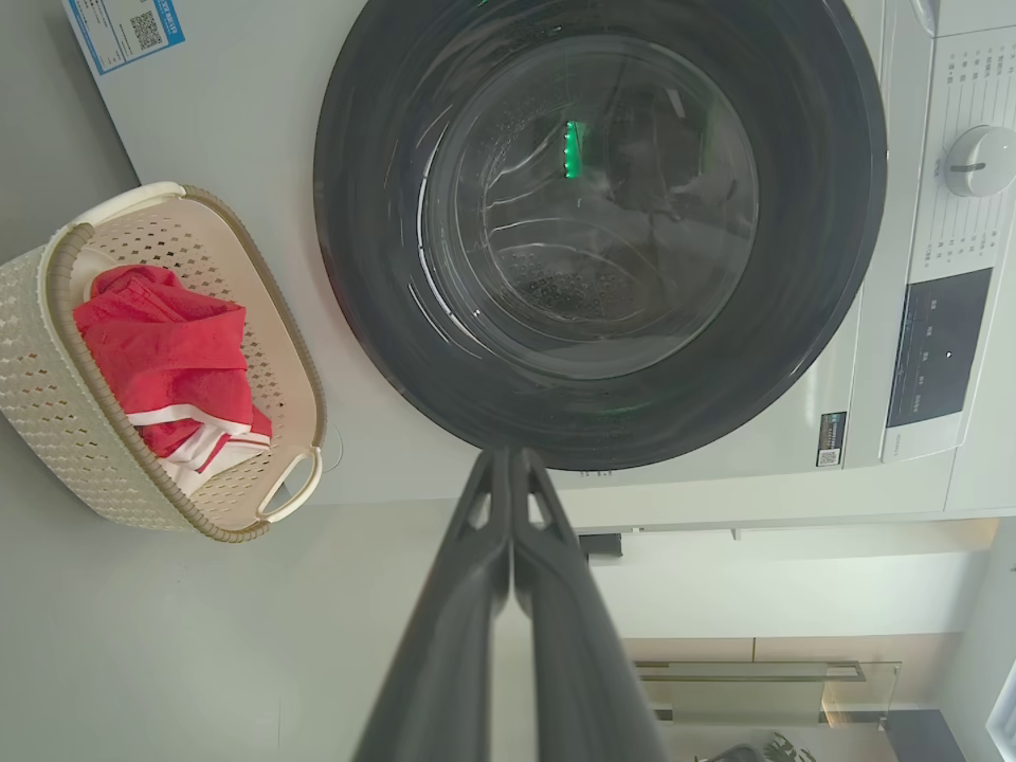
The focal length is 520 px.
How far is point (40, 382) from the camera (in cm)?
35.8
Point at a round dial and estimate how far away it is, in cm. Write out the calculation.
Location: (982, 161)
Edge pixels: (979, 197), (985, 125)
Size in the image = √((985 − 979)² + (197 − 125)²) = 72 px
Real size ≈ 5.7 cm
Distance from the camera = focal length × real size / size in the image = 520 × 5.7 / 72 = 41.2 cm
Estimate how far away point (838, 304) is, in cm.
42.8
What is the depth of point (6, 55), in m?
0.395
